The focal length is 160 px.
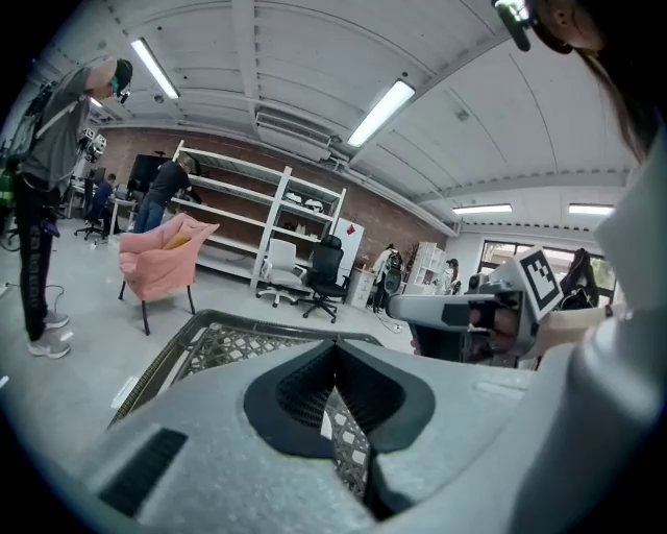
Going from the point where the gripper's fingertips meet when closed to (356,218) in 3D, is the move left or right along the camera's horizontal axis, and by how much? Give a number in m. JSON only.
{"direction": "right", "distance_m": 0.486}

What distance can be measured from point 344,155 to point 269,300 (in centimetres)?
287.2

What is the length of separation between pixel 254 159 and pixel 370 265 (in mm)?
3350

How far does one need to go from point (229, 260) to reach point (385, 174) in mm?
3658

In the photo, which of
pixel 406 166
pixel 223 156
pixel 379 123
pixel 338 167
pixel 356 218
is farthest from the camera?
pixel 356 218

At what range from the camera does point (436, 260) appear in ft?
12.827

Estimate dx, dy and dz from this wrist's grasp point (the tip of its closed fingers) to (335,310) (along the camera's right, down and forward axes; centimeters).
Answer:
(-0.2, 66.7, 226.6)

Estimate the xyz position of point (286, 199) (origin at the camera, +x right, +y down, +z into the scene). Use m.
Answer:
(-0.790, -1.048, 2.392)

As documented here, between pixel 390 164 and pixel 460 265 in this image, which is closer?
pixel 390 164

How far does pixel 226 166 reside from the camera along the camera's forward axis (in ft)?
7.162

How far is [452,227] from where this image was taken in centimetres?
408.6

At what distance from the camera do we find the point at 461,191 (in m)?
2.375

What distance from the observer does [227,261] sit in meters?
2.562

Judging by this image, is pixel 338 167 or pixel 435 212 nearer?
pixel 338 167

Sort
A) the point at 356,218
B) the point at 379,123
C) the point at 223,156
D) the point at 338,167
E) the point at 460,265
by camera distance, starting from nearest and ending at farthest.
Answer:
the point at 379,123, the point at 223,156, the point at 338,167, the point at 356,218, the point at 460,265

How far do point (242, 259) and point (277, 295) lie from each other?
1.305 meters

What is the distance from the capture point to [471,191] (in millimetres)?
2182

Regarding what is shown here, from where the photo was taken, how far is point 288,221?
2.908 metres

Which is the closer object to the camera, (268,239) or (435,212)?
(268,239)

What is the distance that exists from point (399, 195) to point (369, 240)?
120.4 centimetres

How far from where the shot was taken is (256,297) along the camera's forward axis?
2.039 metres

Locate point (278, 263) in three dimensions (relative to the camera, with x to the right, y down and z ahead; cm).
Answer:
(-83.0, -0.9, 225.6)

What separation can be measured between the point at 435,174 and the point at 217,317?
3.553m

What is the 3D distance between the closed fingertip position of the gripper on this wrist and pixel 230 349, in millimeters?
351

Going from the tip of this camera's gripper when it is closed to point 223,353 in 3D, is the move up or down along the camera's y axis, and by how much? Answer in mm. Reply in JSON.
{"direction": "down", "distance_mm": 149}

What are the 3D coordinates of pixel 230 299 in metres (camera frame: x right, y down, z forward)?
(-1.279, 0.443, 1.707)

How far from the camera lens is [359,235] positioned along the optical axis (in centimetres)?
279.3
